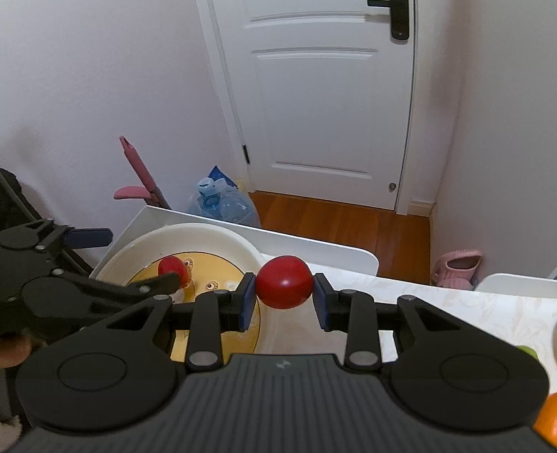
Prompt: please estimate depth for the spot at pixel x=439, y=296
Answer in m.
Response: Roughly 0.216 meters

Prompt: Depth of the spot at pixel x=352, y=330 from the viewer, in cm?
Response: Roughly 7.2 centimeters

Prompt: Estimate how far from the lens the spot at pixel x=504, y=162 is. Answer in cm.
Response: Roughly 43.1 centimeters

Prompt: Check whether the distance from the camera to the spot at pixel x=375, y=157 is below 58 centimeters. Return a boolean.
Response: False

